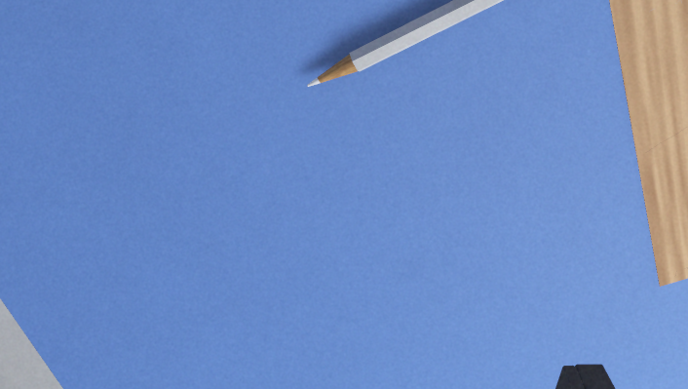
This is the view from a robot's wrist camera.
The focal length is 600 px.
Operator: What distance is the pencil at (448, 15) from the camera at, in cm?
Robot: around 21.6 centimeters
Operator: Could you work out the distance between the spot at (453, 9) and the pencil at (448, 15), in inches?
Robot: around 0.1 inches
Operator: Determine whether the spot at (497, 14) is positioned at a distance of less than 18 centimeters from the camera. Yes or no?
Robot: no
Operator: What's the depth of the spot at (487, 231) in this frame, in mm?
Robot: around 285 millimeters
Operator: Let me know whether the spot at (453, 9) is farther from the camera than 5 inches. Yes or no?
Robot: yes
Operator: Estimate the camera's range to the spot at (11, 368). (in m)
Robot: around 1.401 meters
